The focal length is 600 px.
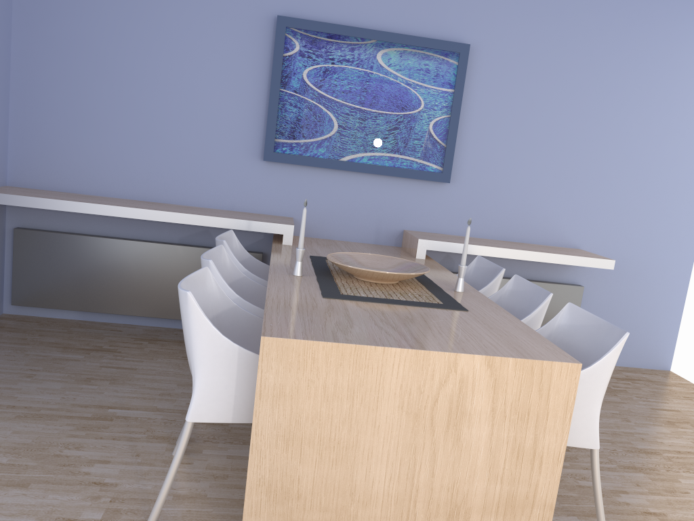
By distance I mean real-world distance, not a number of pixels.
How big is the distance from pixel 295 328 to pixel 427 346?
0.41 m

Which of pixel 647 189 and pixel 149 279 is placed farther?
pixel 647 189

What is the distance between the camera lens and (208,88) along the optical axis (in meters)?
3.85

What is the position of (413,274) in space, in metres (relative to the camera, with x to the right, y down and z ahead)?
(0.29, 0.06, 2.66)

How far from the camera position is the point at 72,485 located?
7.04 feet

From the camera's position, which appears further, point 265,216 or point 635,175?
point 635,175

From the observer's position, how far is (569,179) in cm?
420

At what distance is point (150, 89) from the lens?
12.5ft

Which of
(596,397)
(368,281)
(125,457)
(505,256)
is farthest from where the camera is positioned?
(505,256)

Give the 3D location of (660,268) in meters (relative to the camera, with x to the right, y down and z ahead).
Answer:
(2.29, 0.06, 4.39)

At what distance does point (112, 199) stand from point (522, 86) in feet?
9.18

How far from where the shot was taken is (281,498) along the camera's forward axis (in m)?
1.86

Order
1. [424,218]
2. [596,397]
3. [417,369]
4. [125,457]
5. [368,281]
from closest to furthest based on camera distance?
[417,369] → [596,397] → [125,457] → [368,281] → [424,218]

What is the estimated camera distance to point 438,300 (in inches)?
100

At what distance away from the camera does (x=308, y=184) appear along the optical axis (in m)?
4.02

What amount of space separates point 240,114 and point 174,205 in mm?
725

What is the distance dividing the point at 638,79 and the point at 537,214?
1.14 meters

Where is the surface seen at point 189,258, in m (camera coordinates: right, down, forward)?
(-1.03, -0.02, 3.94)

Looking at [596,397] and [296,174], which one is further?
[296,174]

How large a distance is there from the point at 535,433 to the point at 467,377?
0.30m

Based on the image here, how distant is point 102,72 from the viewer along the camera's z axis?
377cm

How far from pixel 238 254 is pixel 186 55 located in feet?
4.47

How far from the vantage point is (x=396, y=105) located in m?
3.92
